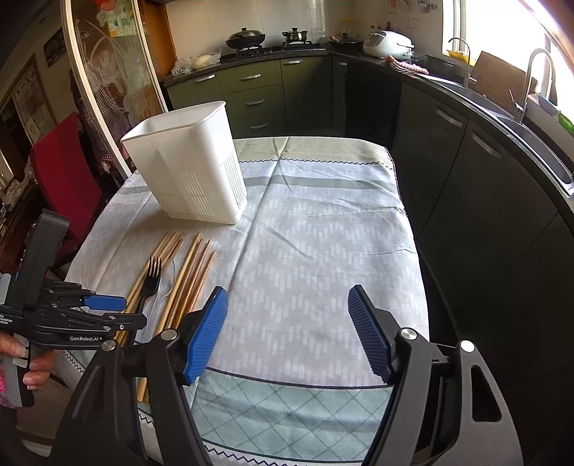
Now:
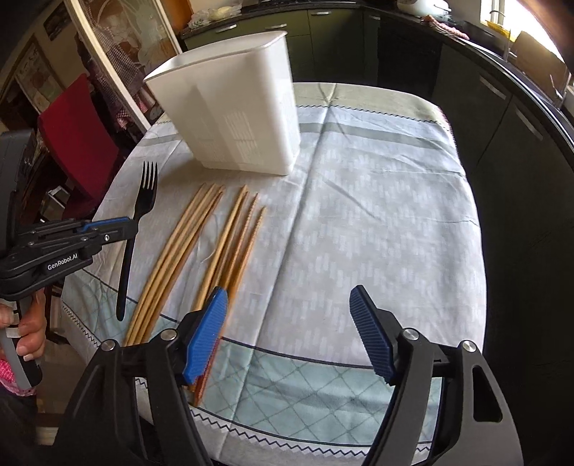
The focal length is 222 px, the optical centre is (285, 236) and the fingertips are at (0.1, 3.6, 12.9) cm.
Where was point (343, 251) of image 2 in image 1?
[277, 286]
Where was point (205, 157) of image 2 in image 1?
[169, 208]
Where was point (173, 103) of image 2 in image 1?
[143, 162]
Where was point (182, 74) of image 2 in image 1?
[148, 140]
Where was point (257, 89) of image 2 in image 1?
[201, 155]
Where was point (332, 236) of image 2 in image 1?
[268, 274]
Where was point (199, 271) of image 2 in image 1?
[159, 305]
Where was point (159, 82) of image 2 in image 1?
[131, 144]
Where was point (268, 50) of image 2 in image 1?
[207, 122]
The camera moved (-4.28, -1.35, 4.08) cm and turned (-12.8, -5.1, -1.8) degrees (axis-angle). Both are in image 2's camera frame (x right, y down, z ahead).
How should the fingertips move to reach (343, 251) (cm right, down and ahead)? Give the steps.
Same point in image 1: (277, 286)
Lens distortion: small
Corrected for the turn = (277, 286) rotated by (12.8, 5.1, 1.8) degrees = (296, 236)
Shift in x = 296 - 343 = -47 px
Pixels from centre = 296 - 285 = 11 px
Depth = (focal length * move right - pixels from centre * move ahead) / shift = (222 * (-4.28) - 11 * 4.08) / (-47) = (-950.16 - 44.88) / (-47) = -995.04 / (-47) = 21.2 cm
Right of the camera ~ 5.8 cm
Down from the camera ~ 1.5 cm
Offset = (right, down, depth) - fingertips = (5.8, 1.5, 21.2) - (0.1, 3.6, 12.9) = (5.7, -2.1, 8.3) cm
Is that point where the fingertips would close? no
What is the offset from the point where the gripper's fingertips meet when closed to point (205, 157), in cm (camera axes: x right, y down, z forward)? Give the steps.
Same point in image 1: (169, 208)
Lens distortion: too large to triangulate
Depth ~ 25.7 cm
Right of the camera ~ -10.2 cm
Down from the camera ~ -10.2 cm
Offset = (right, down, depth) - fingertips = (-10.2, -10.2, 25.7) - (0.1, 3.6, 12.9) = (-10.3, -13.8, 12.8) cm
Is that point where the fingertips would close? no
